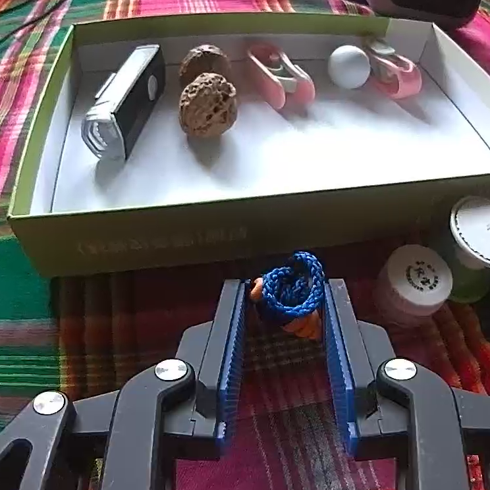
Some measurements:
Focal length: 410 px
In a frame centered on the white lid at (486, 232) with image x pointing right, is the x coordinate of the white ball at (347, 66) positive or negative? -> Negative
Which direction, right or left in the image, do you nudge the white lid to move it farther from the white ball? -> Right
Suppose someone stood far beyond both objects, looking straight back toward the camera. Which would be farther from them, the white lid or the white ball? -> The white lid
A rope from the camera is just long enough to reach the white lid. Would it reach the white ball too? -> No
